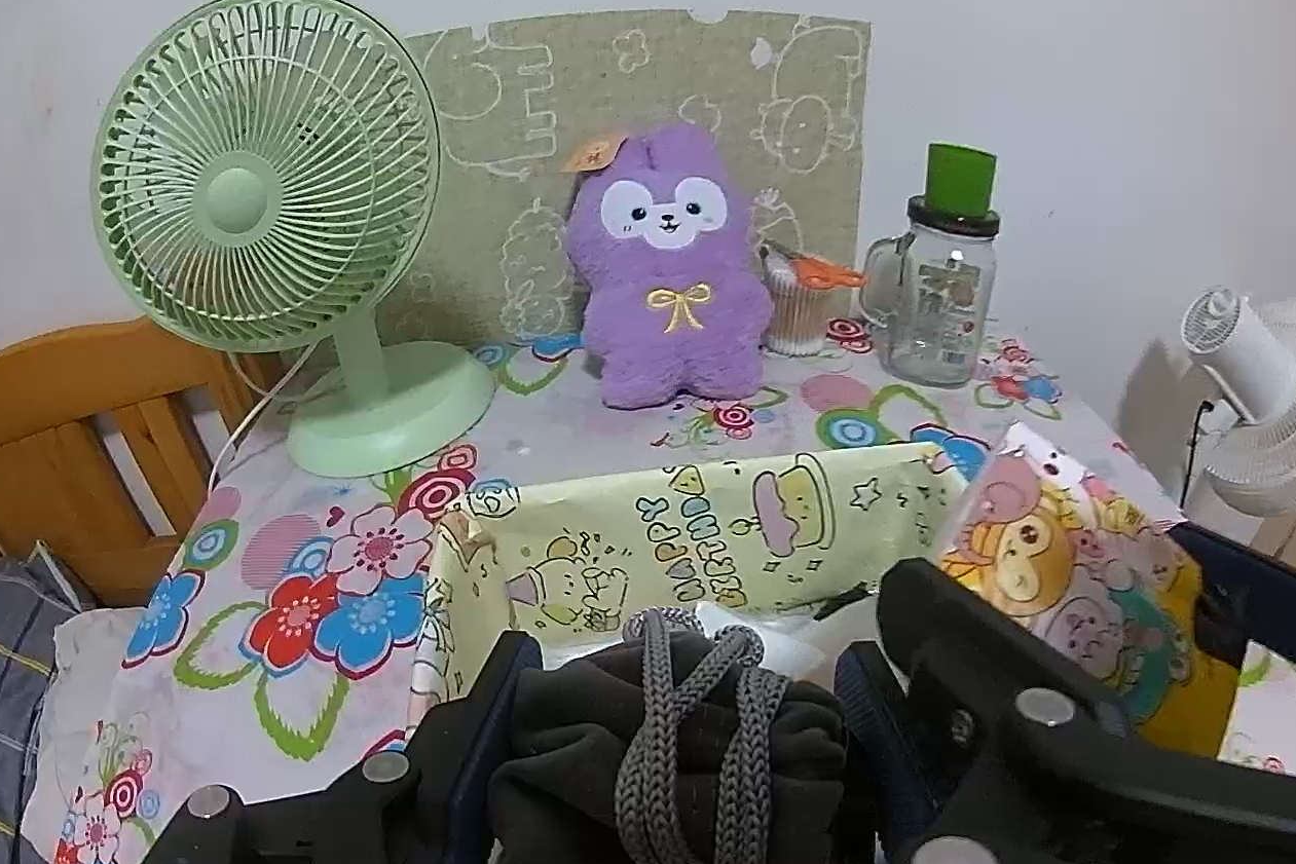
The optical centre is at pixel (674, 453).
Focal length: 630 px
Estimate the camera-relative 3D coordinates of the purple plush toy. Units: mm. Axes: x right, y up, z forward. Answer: (-18, 182, 422)
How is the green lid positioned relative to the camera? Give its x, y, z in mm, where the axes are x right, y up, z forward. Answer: (198, 223, 380)
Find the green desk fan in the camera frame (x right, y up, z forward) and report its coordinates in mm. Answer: (-209, 154, 236)
